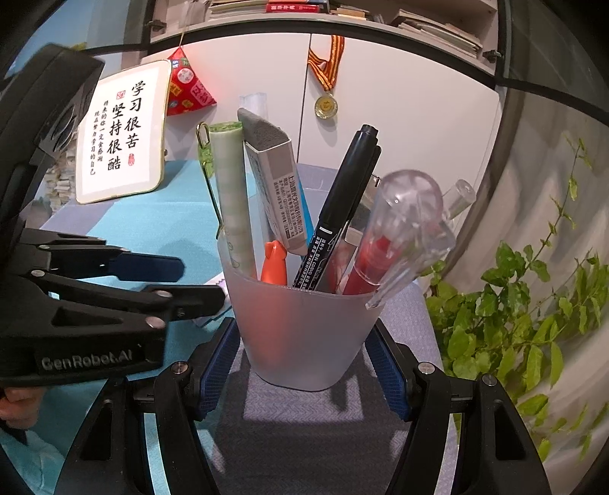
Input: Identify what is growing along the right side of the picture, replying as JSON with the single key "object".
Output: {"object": "leafy green plant"}
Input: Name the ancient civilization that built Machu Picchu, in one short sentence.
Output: The Inca civilization built Machu Picchu.
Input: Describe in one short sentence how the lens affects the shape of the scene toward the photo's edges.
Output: The wide-angle lens makes straight lines look curved toward the edges.
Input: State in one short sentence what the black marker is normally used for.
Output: It is normally used for writing or drawing bold lines on surfaces.
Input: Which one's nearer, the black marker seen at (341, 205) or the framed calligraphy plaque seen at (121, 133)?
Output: black marker
